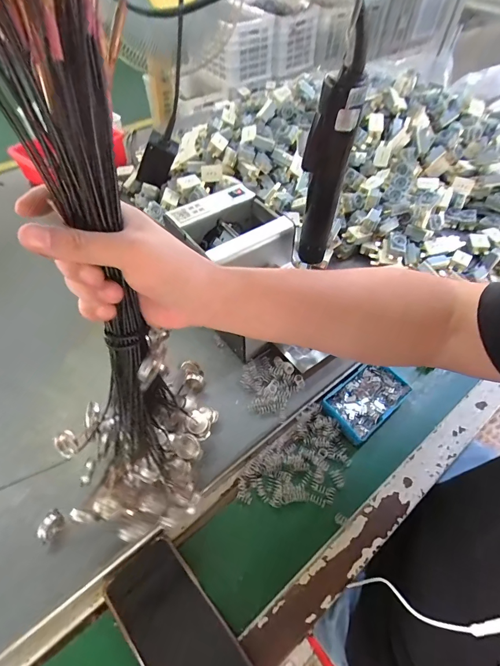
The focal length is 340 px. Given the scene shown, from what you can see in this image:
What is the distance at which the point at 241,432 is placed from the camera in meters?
0.428

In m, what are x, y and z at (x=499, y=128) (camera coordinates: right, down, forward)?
(0.556, -0.456, 0.769)

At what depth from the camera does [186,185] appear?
2.008 ft

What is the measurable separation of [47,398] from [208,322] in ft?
1.011

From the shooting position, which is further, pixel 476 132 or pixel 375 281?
pixel 476 132

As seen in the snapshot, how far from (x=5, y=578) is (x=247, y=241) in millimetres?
435

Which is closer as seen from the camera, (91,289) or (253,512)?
(91,289)

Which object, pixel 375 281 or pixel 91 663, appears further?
pixel 91 663

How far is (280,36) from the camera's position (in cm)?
198.9

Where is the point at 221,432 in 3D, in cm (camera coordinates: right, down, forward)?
(-3.6, 12.4, 42.8)

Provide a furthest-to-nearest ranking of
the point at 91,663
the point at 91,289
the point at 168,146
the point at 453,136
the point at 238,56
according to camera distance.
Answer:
the point at 238,56
the point at 453,136
the point at 168,146
the point at 91,663
the point at 91,289

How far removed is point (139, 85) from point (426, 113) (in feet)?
4.761

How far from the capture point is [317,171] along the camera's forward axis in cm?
33.5

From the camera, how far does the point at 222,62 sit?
1.798m

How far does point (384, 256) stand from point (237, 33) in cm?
190.4

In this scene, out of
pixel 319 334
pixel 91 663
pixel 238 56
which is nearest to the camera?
pixel 319 334

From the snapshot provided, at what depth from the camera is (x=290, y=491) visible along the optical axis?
1.330 ft

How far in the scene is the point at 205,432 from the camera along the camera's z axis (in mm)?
394

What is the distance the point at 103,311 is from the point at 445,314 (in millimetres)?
274

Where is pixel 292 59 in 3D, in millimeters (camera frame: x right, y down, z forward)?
(247, -1589, 1999)

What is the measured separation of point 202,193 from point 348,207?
9.99 inches

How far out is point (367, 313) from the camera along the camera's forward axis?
28.6cm

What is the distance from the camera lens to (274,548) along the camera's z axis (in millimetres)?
398
